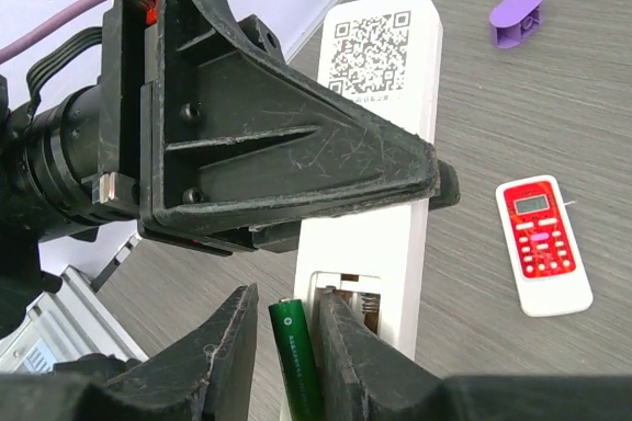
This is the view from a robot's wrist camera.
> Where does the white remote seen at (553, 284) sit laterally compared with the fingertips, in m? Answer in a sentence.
The side-to-side move that centers the gripper on the white remote seen at (553, 284) is 0.219 meters right.
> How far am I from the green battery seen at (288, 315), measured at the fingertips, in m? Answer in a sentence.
Measured at the fingertips, my distance to the green battery seen at (288, 315) is 0.010 meters.
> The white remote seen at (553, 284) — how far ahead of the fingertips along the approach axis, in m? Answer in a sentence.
Along the gripper's pointing direction, the white remote seen at (553, 284) lies ahead of the fingertips by 0.147 meters.
